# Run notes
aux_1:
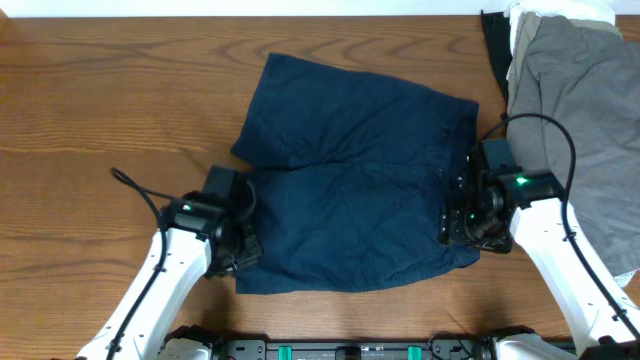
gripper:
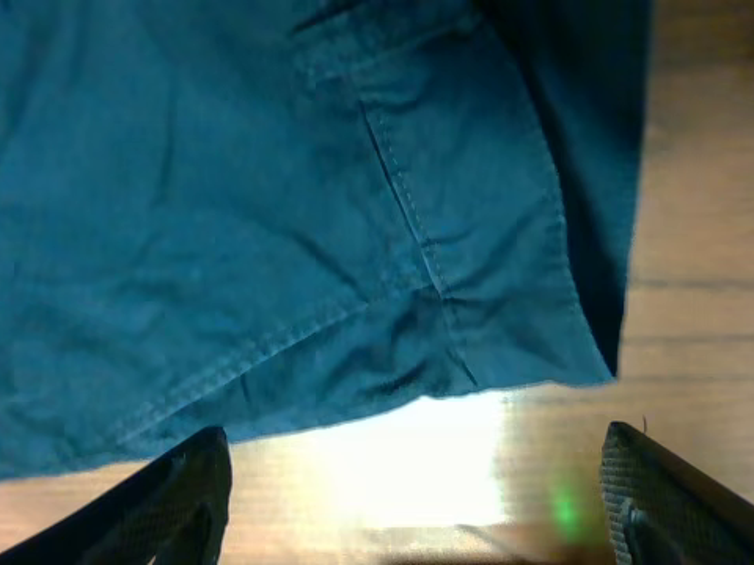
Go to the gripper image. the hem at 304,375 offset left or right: Left: 3.9 cm
